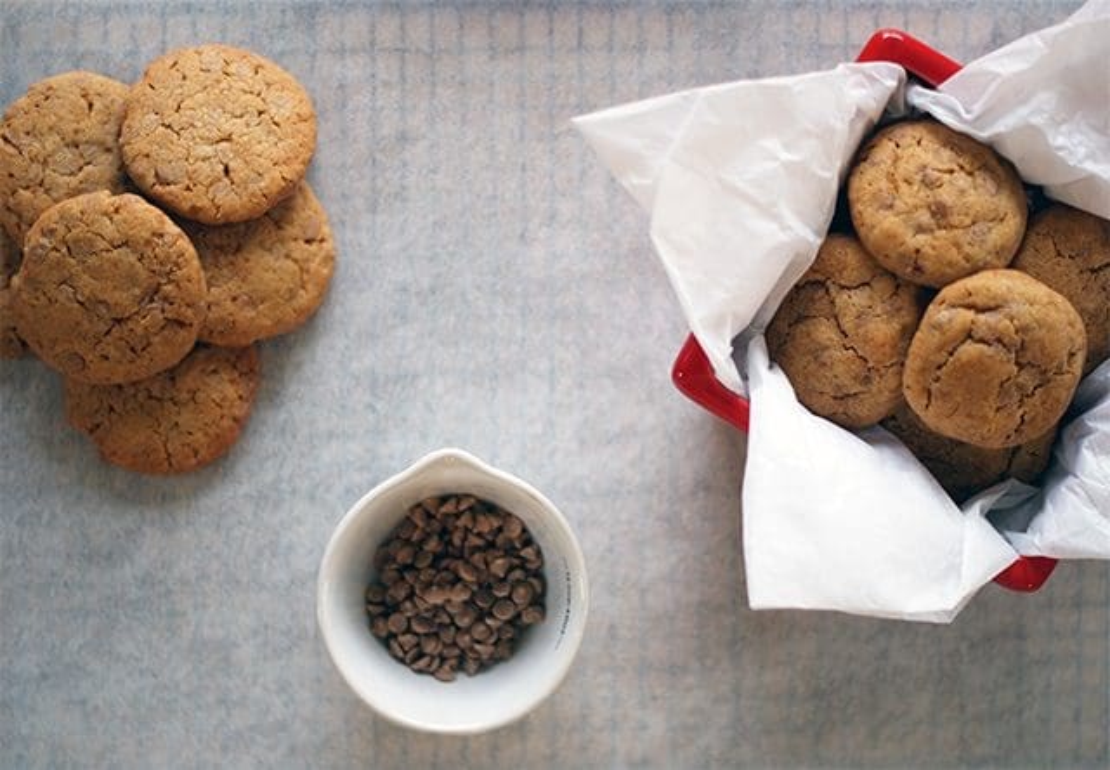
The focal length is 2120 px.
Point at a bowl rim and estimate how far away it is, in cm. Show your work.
Location: (569, 555)
Opposite edges: (358, 500), (552, 691)
Size in pixels = √((552 - 358)² + (691 - 500)²) = 272 px
True size ≈ 9.6 cm
Distance from the camera = focal length × true size / size in pixels = 2120 × 9.6 / 272 = 74.8 cm
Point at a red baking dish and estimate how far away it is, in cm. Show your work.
Location: (734, 404)
Opposite edges: (880, 30), (999, 581)
Size in pixels = √((999 - 880)² + (581 - 30)²) = 564 px
True size ≈ 19.5 cm
Distance from the camera = focal length × true size / size in pixels = 2120 × 19.5 / 564 = 73.3 cm
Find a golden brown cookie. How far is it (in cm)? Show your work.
Location: (170, 411)
Opposite edges: (77, 429), (257, 387)
Size in pixels = √((257 - 77)² + (429 - 387)²) = 185 px
True size ≈ 6.8 cm
Distance from the camera = focal length × true size / size in pixels = 2120 × 6.8 / 185 = 77.9 cm
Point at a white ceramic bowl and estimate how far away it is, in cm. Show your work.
Location: (424, 689)
Opposite edges: (389, 481), (507, 720)
Size in pixels = √((507 - 389)² + (720 - 481)²) = 267 px
True size ≈ 9.5 cm
Distance from the camera = focal length × true size / size in pixels = 2120 × 9.5 / 267 = 75.4 cm
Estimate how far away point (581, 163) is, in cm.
79.4
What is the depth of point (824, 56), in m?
0.796
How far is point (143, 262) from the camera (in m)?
0.744
